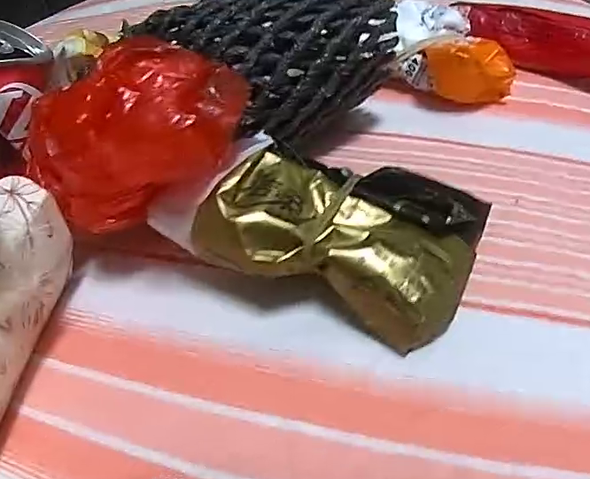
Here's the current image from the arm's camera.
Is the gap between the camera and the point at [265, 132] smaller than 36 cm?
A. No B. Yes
B
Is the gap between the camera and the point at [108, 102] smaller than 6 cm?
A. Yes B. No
B
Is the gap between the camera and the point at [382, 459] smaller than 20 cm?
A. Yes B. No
A
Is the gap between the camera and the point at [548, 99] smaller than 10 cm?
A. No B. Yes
A
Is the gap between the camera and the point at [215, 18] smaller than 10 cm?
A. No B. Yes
A
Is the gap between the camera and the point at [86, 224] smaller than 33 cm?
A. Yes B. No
A
